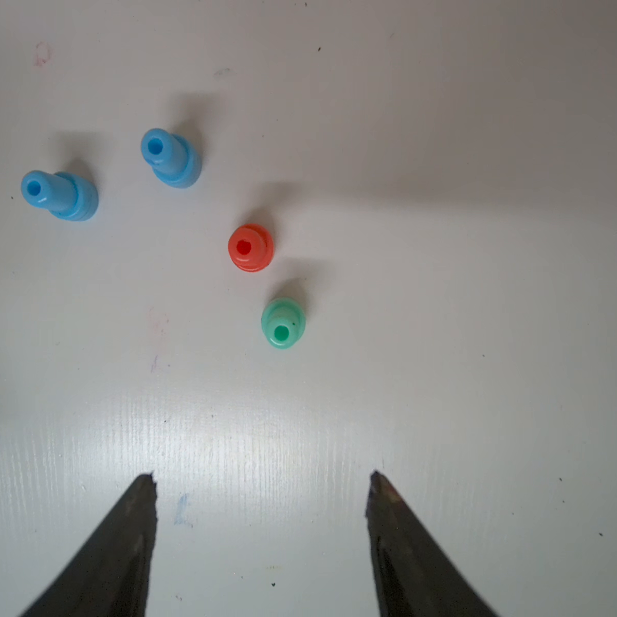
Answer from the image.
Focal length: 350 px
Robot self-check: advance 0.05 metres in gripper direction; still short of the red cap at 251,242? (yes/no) yes
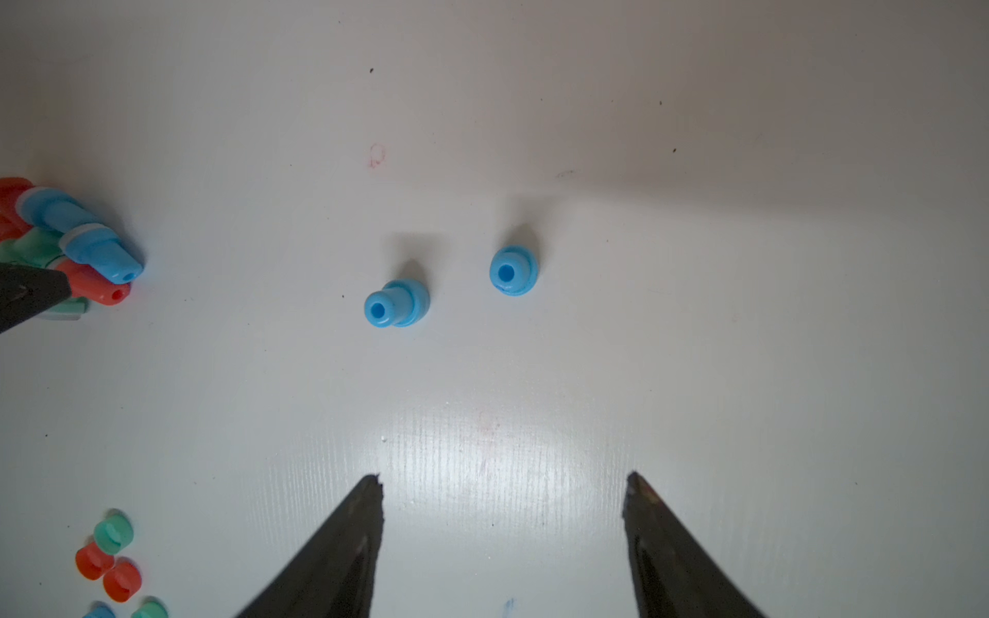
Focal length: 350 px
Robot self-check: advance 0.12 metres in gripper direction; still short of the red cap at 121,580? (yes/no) no
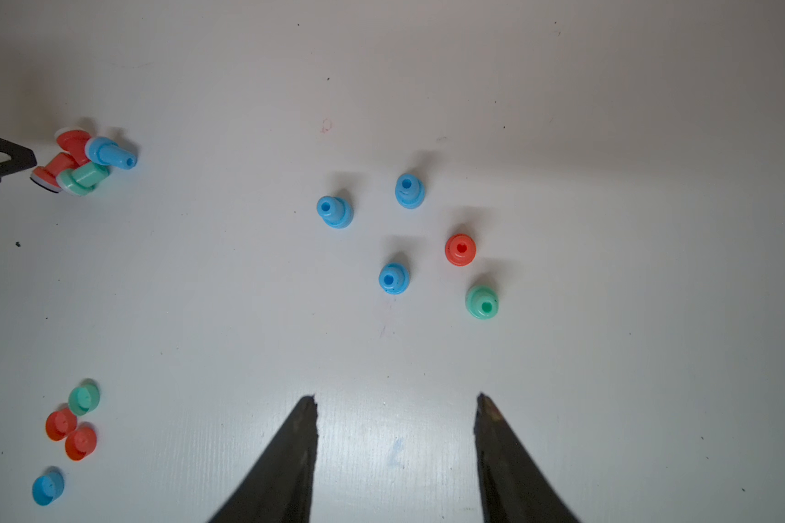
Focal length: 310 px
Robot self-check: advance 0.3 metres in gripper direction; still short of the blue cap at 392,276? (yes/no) no
